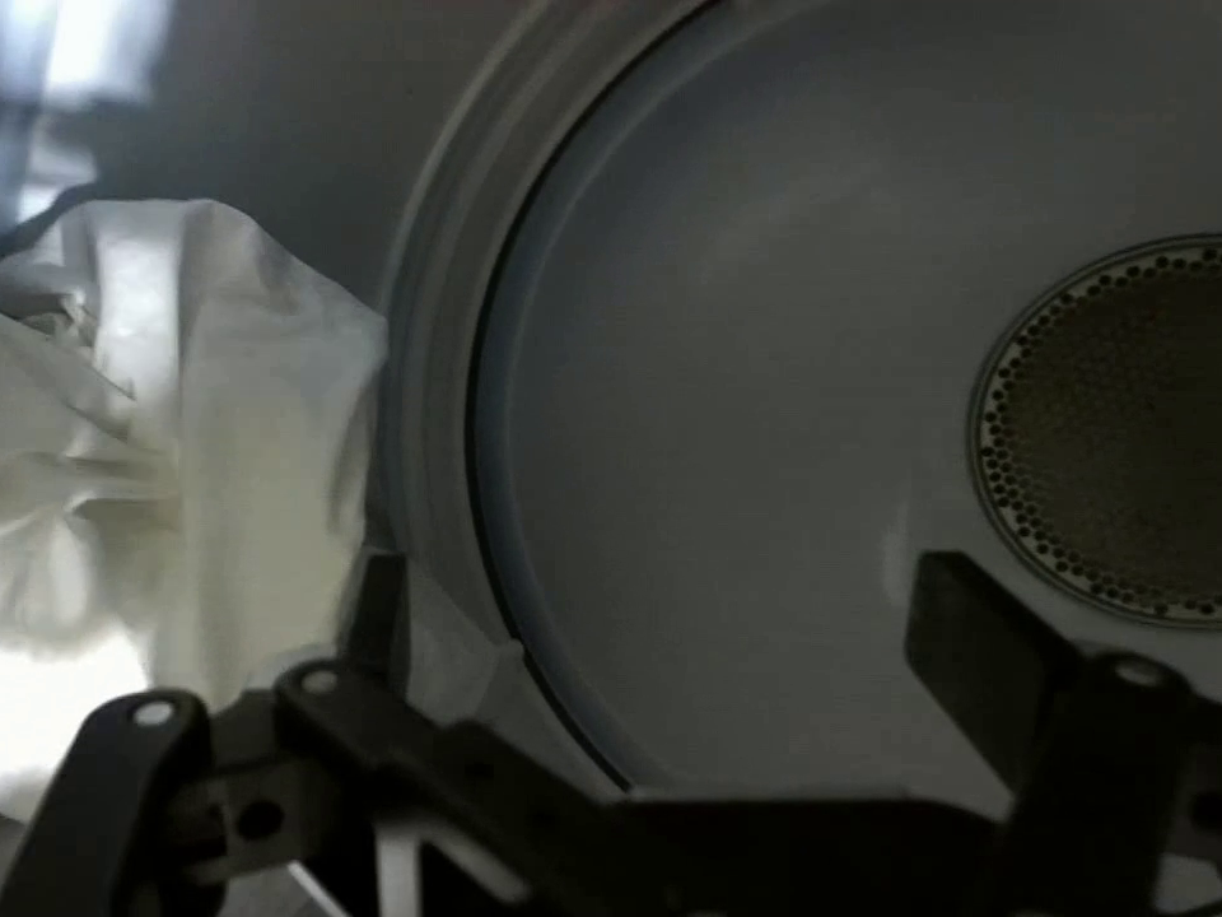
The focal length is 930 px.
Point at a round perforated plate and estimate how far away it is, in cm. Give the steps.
Location: (1137, 392)
Edge pixels: (1134, 250), (1134, 615)
Size in pixels = 615 - 250 = 365 px
True size ~ 19.6 cm
Distance = focal length * true size / size in pixels = 930 * 19.6 / 365 = 49.9 cm
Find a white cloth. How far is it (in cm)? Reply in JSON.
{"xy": [102, 456], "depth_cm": 37.1}
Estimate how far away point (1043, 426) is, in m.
0.523
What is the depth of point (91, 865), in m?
0.085
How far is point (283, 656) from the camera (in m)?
0.362
